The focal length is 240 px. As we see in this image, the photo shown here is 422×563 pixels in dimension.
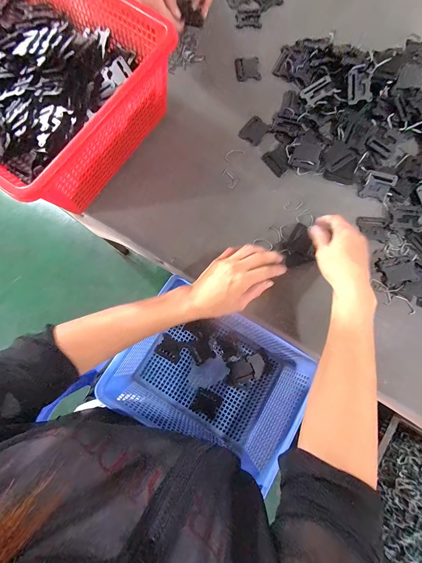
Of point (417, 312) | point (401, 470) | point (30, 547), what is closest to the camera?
point (30, 547)

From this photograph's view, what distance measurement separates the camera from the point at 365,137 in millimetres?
425

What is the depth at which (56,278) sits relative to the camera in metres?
1.14

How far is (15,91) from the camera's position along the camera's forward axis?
1.174ft

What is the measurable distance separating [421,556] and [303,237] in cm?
61.0

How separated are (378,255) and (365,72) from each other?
1.061 feet

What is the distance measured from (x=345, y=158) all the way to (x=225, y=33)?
0.35 metres

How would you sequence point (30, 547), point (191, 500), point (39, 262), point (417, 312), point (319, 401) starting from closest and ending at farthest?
point (30, 547)
point (191, 500)
point (319, 401)
point (417, 312)
point (39, 262)

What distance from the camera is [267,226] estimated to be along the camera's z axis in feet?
1.33

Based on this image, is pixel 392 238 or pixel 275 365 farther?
pixel 275 365

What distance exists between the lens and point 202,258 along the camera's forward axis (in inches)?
15.58

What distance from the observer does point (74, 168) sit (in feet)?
1.04

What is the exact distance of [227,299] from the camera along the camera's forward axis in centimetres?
31.9

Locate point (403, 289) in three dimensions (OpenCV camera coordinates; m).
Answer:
(0.310, 0.012, 0.387)

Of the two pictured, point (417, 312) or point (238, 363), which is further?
point (238, 363)

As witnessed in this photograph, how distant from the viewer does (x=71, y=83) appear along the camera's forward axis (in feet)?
1.16

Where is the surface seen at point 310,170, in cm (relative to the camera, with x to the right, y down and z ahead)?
(17.3, -19.4, 41.9)

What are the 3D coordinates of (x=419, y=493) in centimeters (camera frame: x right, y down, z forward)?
(37.0, 37.6, 42.7)

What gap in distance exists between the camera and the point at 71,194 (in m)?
0.35

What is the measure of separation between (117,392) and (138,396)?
43 mm

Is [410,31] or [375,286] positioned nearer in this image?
[375,286]

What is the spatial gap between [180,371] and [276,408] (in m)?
0.20

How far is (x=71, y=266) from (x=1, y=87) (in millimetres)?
887
